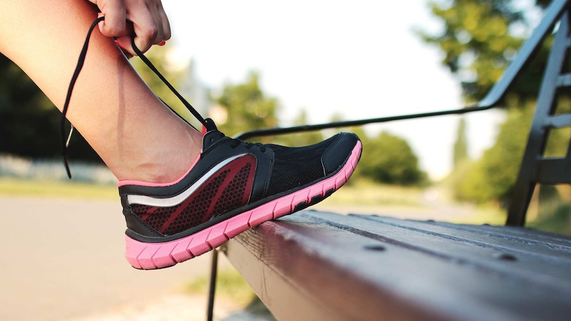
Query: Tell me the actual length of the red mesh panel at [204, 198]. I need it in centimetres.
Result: 12 centimetres
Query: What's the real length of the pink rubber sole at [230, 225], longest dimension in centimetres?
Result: 26 centimetres
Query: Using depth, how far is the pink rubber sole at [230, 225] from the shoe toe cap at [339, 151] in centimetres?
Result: 15 centimetres
